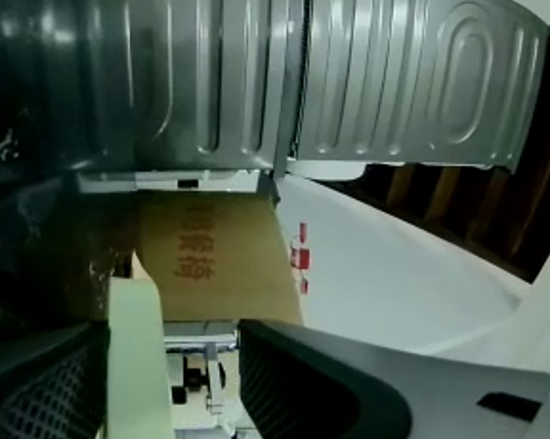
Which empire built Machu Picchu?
The Inca Empire built Machu Picchu.
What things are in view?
Ribbed grey metallic panels, brown cardboard with red writing, a pale green strip, a white surface with red marks, and dark textured gripper fingers.
Of the grey ribbed panel located at (329, 69) and the point at (361, 209), which is a longer way from the camera?
the point at (361, 209)
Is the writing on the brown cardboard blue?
No, the writing on the brown cardboard is red.
Estimate how far from the lens the point at (146, 250) is.
69.1 cm
Which is the more distant of the point at (340, 140) and the point at (197, 323)?
the point at (340, 140)
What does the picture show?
A close view past dark gripper fingers shows a pale green strip and brown cardboard with red characters, beside ribbed grey metallic panels and a smooth white surface.
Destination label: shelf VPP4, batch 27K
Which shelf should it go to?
Shelf VPP4
How far do you reckon the point at (146, 250) is from the grey ribbed panel located at (329, 69)?
61.6 cm
